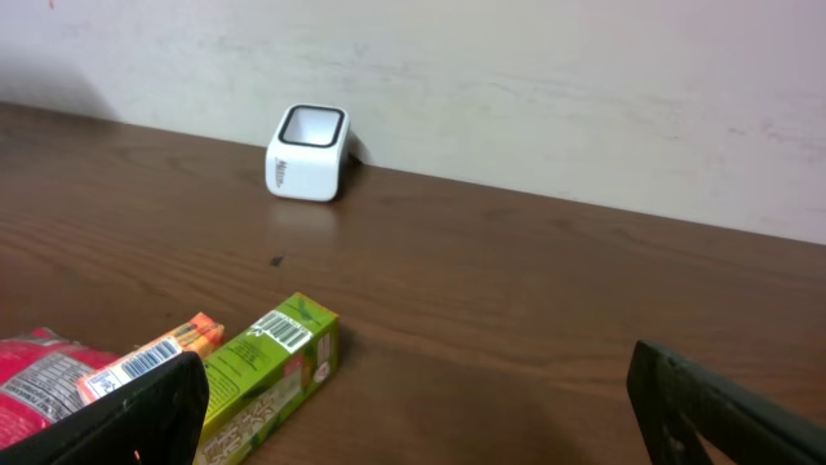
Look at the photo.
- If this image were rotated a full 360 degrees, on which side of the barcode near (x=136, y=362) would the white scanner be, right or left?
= right
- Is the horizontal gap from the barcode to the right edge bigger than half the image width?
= yes
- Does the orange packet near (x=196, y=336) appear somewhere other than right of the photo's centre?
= yes
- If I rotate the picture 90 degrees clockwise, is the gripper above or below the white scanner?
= below
